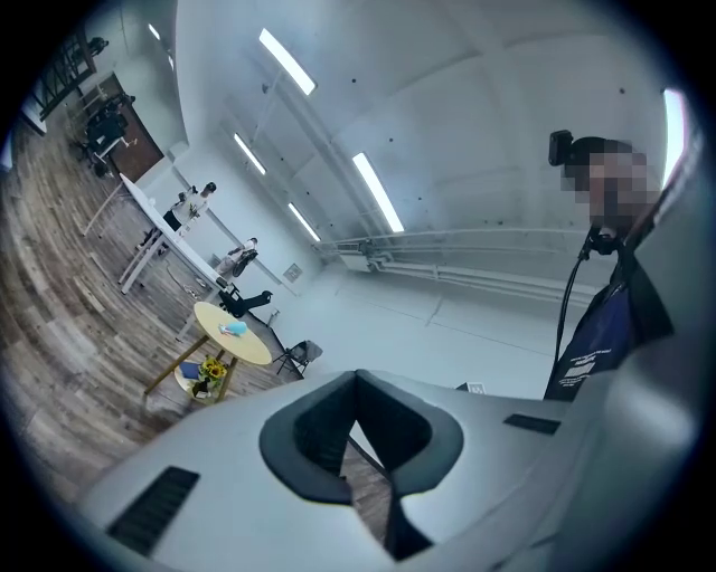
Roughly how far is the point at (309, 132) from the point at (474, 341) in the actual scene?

around 4.74 metres

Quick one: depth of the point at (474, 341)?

around 2.20 metres

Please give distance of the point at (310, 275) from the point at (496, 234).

around 5.93 metres

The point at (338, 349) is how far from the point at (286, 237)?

around 4.28 metres

